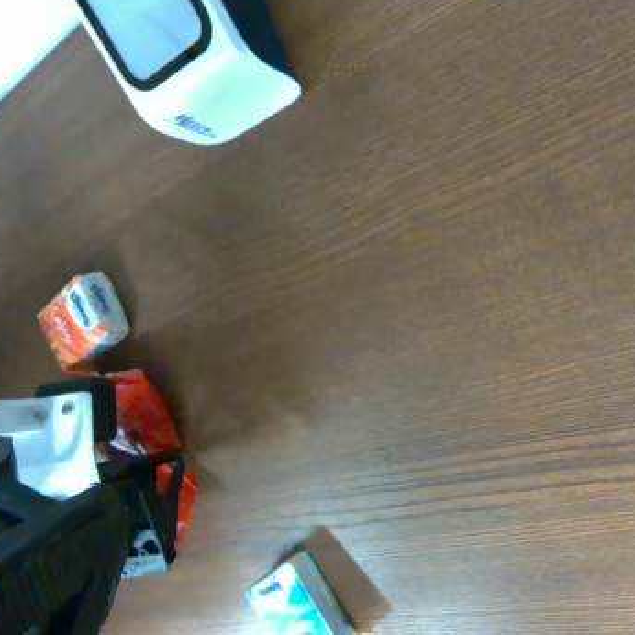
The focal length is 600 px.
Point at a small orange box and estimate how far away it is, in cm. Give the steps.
Pixel: (79, 320)
Edge pixels: (66, 285), (100, 353)
Size in pixels = √((100 − 66)² + (353 − 285)²) = 76 px
Physical size ≈ 5.9 cm
Distance = focal length × physical size / size in pixels = 600 × 5.9 / 76 = 46.6 cm
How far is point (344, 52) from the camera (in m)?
0.35
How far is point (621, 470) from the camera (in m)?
0.32
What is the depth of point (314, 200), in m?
0.38
